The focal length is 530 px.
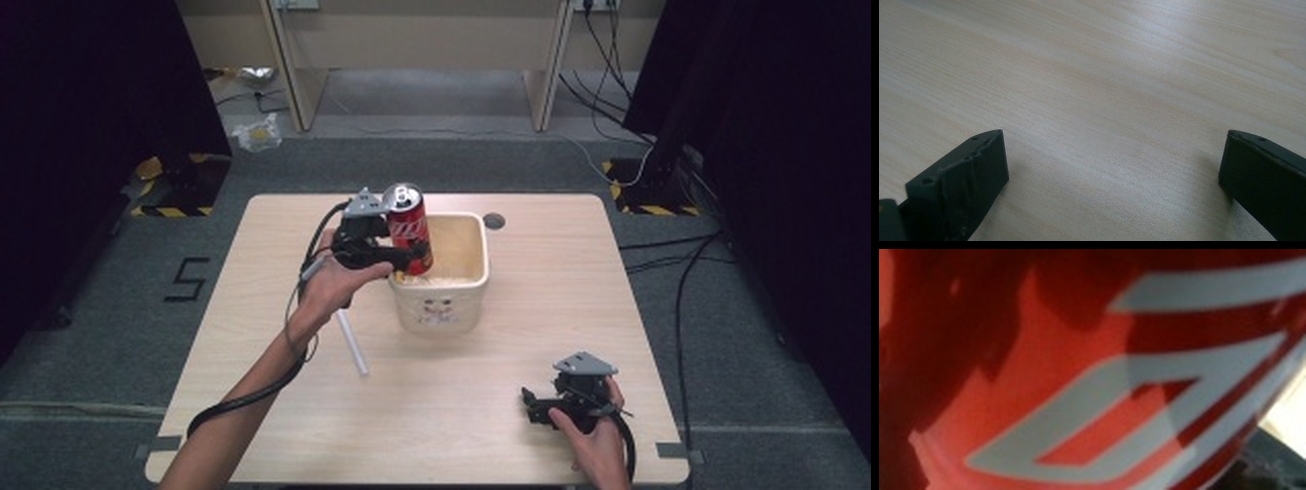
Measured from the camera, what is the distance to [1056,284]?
0.042 metres

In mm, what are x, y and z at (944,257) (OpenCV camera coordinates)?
(-12, -9, 41)

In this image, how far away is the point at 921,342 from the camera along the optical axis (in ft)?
0.152

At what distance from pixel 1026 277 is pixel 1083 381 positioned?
12 millimetres

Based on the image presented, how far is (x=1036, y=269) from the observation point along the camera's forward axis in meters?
0.041

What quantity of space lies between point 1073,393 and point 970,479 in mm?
17

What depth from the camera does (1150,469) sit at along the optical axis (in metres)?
0.061

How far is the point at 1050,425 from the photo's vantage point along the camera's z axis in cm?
5.2

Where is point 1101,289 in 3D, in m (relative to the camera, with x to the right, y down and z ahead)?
(0.001, -0.006, 0.043)

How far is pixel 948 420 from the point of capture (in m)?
0.052

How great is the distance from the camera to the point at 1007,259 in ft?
0.133

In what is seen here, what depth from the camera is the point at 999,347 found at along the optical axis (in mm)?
46

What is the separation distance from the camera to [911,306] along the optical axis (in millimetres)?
44

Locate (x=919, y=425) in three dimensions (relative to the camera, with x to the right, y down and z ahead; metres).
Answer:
(-0.018, 0.006, 0.053)

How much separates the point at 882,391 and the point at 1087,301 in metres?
0.024

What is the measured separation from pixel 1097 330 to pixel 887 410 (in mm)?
25
